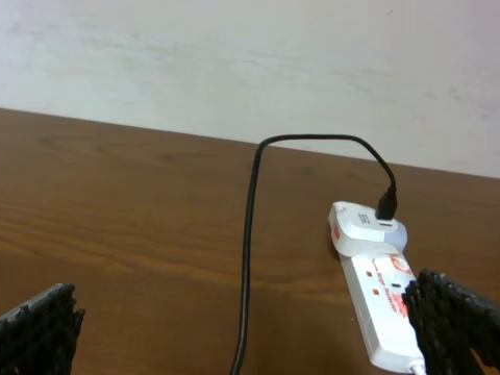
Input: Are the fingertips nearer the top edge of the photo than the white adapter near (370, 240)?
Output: No.
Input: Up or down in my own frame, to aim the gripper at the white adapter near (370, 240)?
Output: The gripper should go down.
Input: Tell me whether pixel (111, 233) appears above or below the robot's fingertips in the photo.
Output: Pixel (111, 233) appears above the robot's fingertips in the photo.
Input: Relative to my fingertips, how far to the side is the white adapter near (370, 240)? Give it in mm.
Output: That's 133 millimeters right.
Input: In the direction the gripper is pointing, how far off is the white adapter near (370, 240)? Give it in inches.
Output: 8.0 inches or so.
